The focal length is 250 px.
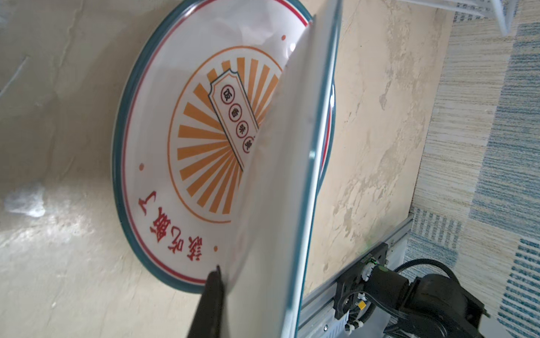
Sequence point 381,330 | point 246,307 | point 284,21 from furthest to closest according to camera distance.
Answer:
point 381,330
point 284,21
point 246,307

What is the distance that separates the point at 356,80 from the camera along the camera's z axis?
317 millimetres

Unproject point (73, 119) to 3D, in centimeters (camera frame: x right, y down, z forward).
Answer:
(-9.5, -2.2, 10.7)

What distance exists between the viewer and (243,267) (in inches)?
3.10

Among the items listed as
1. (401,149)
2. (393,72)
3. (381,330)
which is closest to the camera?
(393,72)

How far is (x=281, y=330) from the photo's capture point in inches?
2.65

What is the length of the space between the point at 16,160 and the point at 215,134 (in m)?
0.104

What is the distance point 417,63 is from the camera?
0.475m

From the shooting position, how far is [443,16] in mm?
522

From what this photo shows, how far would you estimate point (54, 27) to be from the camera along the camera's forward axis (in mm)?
93

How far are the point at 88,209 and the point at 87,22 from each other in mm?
88

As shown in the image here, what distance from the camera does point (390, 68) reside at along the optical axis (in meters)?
0.388

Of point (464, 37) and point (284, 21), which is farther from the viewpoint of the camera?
point (464, 37)

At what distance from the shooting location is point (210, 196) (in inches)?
7.00

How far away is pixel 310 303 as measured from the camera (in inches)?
14.65

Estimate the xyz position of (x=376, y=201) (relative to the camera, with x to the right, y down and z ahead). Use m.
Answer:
(0.184, 0.051, 0.485)

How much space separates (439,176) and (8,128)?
2.633 ft

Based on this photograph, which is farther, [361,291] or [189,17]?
[361,291]

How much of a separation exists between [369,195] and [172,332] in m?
0.355

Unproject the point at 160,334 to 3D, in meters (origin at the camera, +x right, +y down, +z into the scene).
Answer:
(-0.081, 0.113, 0.186)

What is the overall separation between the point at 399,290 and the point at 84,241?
45.6cm

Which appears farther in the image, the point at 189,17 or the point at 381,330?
the point at 381,330

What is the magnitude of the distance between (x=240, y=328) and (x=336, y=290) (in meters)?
0.401
